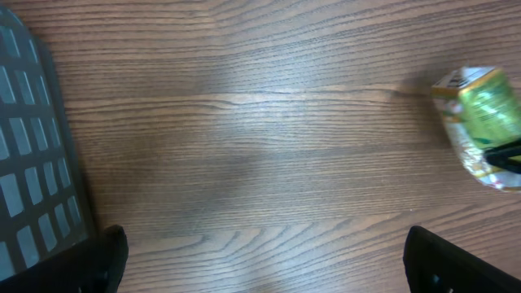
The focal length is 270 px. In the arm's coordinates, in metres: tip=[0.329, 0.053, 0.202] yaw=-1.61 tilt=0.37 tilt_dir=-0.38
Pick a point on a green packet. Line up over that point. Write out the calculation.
Green packet: at (478, 106)
Spot straight below the gripper: (237, 156)
Error right in the image ≈ 0.228 m
Error up in the image ≈ 0.057 m
Image right, in the arm's axes = (cos(yaw), sin(yaw)) = (cos(-1.61), sin(-1.61)) = (-0.039, -0.999)
Image up, in the arm's axes = (-sin(yaw), cos(yaw)) = (0.999, -0.039)
Move = error right × image right + error up × image up = 0.228 × (-0.039, -0.999) + 0.057 × (0.999, -0.039) = (0.048, -0.230) m
Goal = tip + move = (0.329, 0.053) + (0.048, -0.230) = (0.377, -0.177) m
Distance to move = √(0.048² + (-0.230)²) = 0.235 m
Lined up to begin with (within 0.02 m)? 0.235 ≥ 0.02, so no
